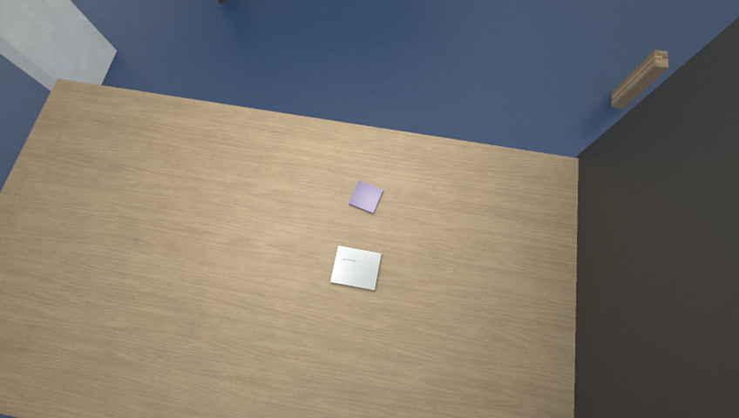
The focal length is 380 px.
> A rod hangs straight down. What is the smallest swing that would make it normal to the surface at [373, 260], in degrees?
0
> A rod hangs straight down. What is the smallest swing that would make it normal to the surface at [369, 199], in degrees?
0
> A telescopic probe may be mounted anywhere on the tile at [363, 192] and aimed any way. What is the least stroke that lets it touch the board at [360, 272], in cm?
10.1
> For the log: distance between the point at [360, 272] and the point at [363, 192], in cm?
20.8
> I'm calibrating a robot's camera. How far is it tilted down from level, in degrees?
72
